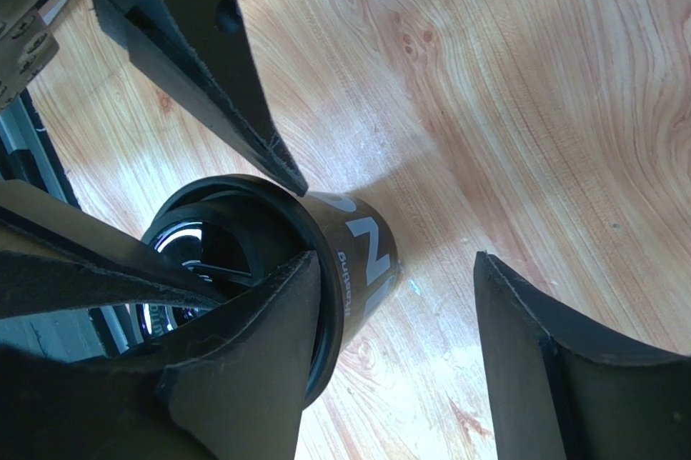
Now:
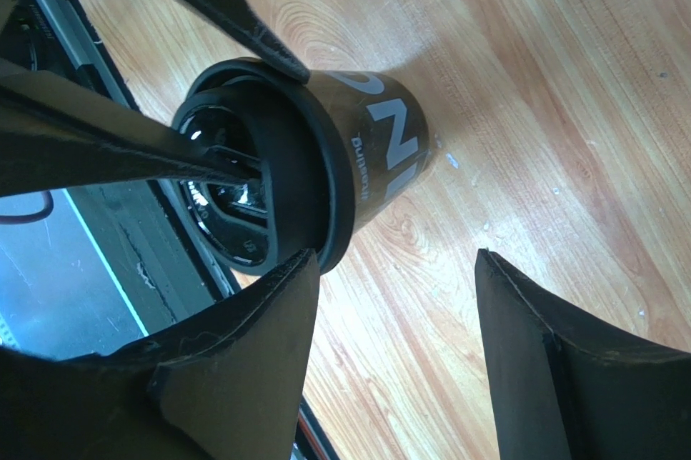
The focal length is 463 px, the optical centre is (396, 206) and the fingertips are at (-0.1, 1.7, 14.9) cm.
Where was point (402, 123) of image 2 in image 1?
[376, 241]
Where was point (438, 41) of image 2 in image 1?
[406, 172]
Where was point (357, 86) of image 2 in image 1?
[333, 203]
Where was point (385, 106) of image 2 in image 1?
[361, 223]
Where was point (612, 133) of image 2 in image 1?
[570, 274]
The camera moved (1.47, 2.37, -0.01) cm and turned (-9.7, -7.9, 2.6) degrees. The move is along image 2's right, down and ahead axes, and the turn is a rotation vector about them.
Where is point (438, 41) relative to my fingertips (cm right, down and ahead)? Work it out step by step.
In image 1: (406, 172)
Lens distortion: small
With the camera's turn undone = (406, 172) rotated by (9.7, 7.9, -2.6) degrees = (468, 88)
Parallax in y = 88 - 41 = 47 px
Pixels from centre = 88 - 206 = -118 px
Depth = (focal length × move down - pixels from centre × move ahead) / parallax = (463 × 2.37 - (-118) × (-0.01)) / 47 = (1097.31 - 1.18) / 47 = 1096.13 / 47 = 23.3 cm
Right of the camera = (x - centre x) × depth / focal length = (438 - 396) × 23.3 / 463 = 2.1 cm
Down from the camera = (y - centre y) × depth / focal length = (41 - 206) × 23.3 / 463 = -8.3 cm
Offset = (right, down, depth) - fingertips = (2.1, -8.3, 23.3) - (-0.1, 1.7, 14.9) = (2.2, -10.0, 8.4) cm
Would the fingertips close on that exact spot? no
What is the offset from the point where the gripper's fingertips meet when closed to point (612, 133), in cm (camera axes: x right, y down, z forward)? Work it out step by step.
In image 1: (570, 274)
Lens distortion: small
With the camera's turn undone = (570, 274) rotated by (9.7, 7.9, -2.6) degrees = (647, 187)
Parallax in y = 187 - 133 = 54 px
Pixels from centre = 187 - 206 = -19 px
Depth = (focal length × move down - pixels from centre × move ahead) / parallax = (463 × 2.37 - (-19) × (-0.01)) / 54 = (1097.31 - 0.19) / 54 = 1097.12 / 54 = 20.3 cm
Right of the camera = (x - centre x) × depth / focal length = (612 - 396) × 20.3 / 463 = 9.5 cm
Down from the camera = (y - centre y) × depth / focal length = (133 - 206) × 20.3 / 463 = -3.2 cm
Offset = (right, down, depth) - fingertips = (9.5, -3.2, 20.3) - (-0.1, 1.7, 14.9) = (9.6, -4.9, 5.4) cm
Would the fingertips close on that exact spot? no
